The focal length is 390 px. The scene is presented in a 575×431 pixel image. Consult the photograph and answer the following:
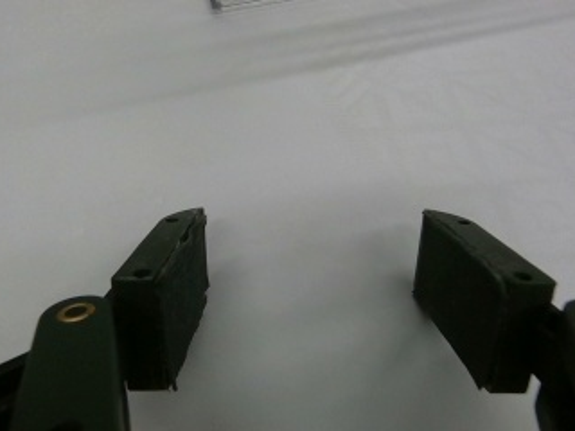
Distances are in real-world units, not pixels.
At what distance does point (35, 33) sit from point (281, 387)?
0.177 metres

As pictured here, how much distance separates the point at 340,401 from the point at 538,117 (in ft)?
0.423

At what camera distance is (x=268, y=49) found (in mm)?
165

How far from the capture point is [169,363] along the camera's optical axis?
7.0 cm

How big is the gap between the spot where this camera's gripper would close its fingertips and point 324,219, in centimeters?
1.7

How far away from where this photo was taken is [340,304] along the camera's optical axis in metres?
0.116

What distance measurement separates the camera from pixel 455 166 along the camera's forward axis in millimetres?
140

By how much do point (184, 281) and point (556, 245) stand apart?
4.55 inches

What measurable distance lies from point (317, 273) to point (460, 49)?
12.0cm

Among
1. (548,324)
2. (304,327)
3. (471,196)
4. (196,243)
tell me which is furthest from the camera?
(471,196)

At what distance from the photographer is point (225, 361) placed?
10.8cm

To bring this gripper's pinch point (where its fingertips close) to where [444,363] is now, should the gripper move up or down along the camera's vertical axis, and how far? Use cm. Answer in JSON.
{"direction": "down", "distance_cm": 3.4}

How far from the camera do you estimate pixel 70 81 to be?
152mm

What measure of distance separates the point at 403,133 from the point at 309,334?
0.082 metres

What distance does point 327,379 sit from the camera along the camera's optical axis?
0.349ft

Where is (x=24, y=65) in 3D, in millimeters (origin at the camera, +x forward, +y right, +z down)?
(156, -109, -62)

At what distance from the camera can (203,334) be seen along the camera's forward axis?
0.111 metres

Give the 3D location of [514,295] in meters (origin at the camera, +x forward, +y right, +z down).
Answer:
(0.066, 0.038, 0.013)

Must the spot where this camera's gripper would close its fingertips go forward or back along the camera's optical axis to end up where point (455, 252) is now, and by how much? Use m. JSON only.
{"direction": "back", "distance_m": 0.033}

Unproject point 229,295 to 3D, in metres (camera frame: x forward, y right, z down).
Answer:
(0.116, -0.018, 0.024)

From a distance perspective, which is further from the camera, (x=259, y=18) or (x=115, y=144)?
(x=259, y=18)

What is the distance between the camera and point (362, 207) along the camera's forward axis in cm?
13.1

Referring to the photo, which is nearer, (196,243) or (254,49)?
(196,243)

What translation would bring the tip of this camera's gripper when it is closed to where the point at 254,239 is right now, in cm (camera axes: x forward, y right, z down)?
(1.1, -1.7, 0.0)

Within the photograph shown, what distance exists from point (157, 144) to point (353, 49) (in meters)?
0.092

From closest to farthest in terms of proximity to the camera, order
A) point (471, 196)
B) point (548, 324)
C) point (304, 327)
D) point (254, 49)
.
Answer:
1. point (548, 324)
2. point (304, 327)
3. point (471, 196)
4. point (254, 49)

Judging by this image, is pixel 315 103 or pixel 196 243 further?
pixel 315 103
